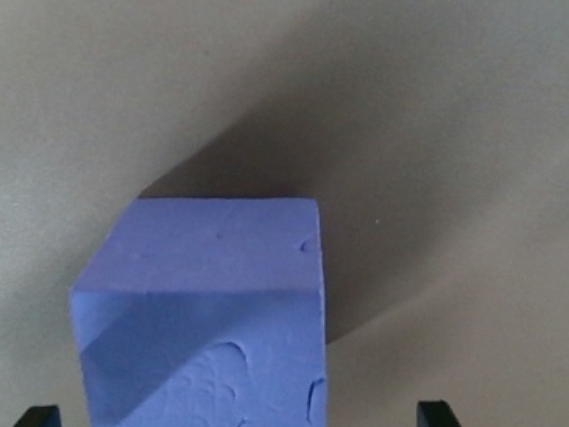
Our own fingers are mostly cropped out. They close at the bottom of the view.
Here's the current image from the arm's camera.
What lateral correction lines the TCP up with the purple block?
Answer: 9 mm to the left
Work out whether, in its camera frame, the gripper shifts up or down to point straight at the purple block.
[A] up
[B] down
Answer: A
